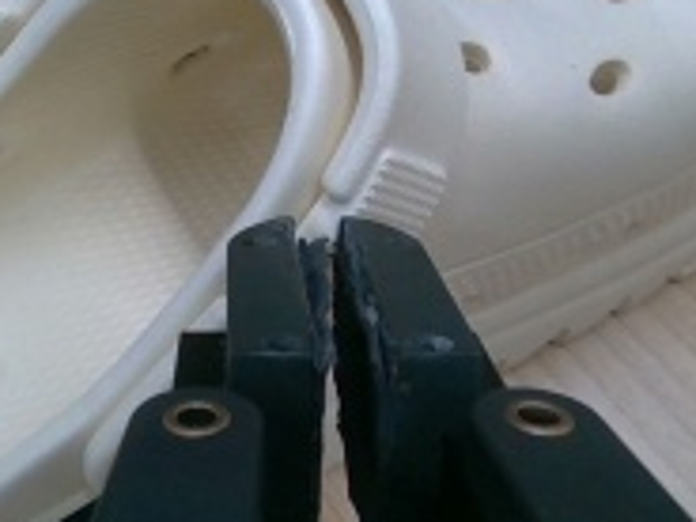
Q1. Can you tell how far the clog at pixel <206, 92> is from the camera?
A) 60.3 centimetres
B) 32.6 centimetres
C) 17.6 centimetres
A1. C

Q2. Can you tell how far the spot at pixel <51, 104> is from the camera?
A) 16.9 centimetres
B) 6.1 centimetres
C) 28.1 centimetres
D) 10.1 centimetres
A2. A

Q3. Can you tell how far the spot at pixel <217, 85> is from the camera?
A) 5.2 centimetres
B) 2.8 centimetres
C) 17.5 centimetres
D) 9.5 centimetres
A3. C

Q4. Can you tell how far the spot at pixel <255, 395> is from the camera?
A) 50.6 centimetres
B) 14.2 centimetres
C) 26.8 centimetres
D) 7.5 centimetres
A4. D

